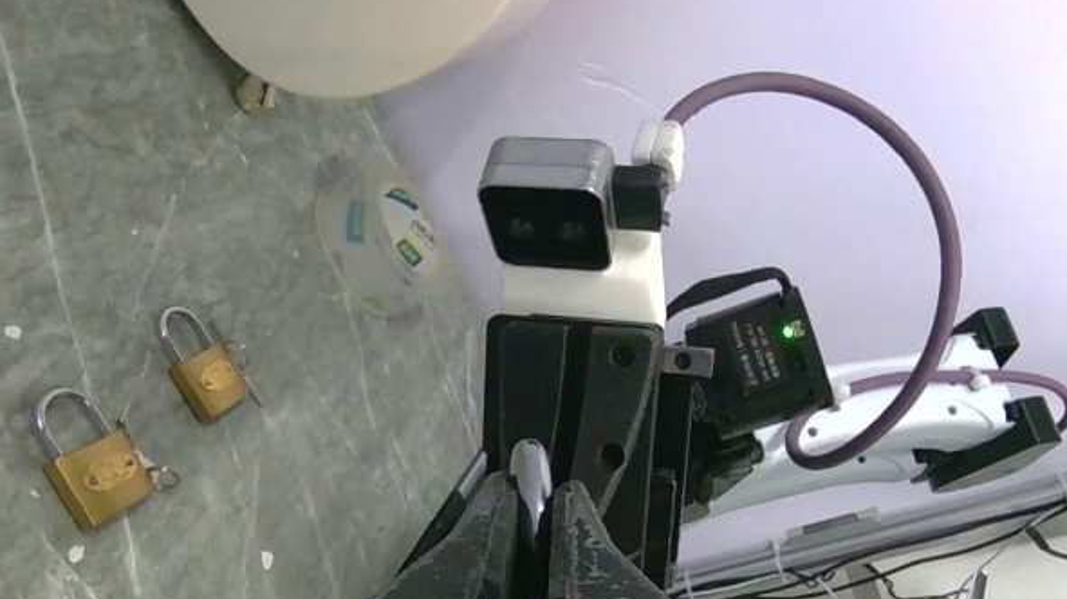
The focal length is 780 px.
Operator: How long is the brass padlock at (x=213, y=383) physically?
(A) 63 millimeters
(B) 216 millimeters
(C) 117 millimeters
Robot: (A) 63 millimeters
